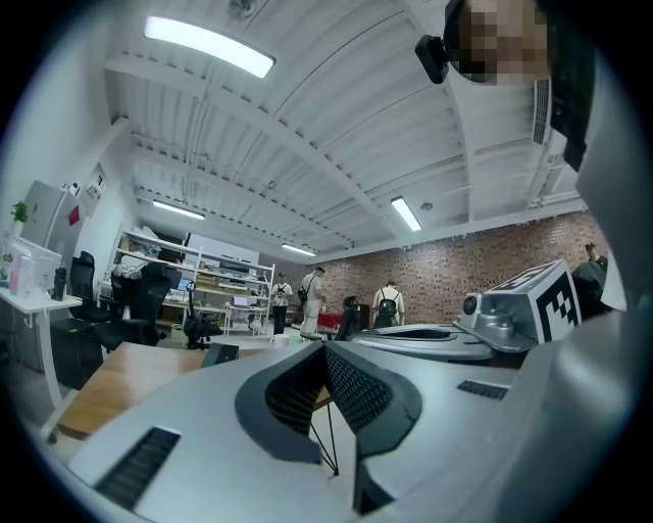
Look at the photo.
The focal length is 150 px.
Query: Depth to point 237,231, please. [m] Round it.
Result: 3.6 m.
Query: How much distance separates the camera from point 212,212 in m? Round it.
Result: 3.0 m.
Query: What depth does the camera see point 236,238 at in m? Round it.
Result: 3.7 m.
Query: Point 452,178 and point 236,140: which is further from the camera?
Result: Point 452,178.
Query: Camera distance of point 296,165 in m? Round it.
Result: 2.0 m.
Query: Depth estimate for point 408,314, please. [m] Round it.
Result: 2.9 m.
